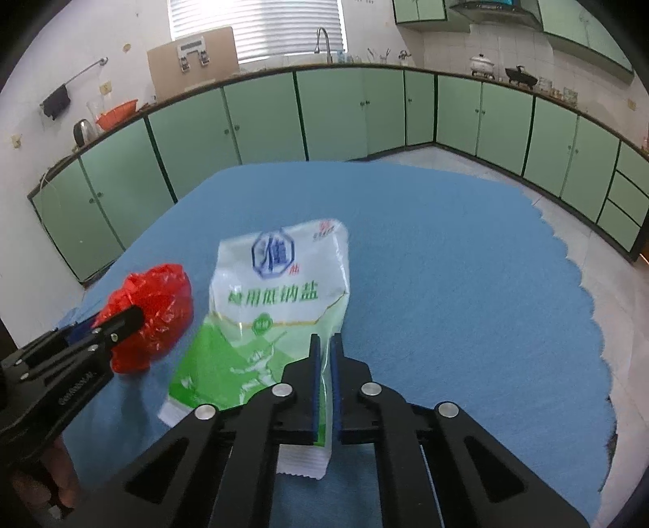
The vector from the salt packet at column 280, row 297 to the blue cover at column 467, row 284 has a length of 0.14 m.
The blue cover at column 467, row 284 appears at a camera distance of 0.17 m.
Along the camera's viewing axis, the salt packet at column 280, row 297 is 0.16 m out.
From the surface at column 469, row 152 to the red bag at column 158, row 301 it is 2.43 m.
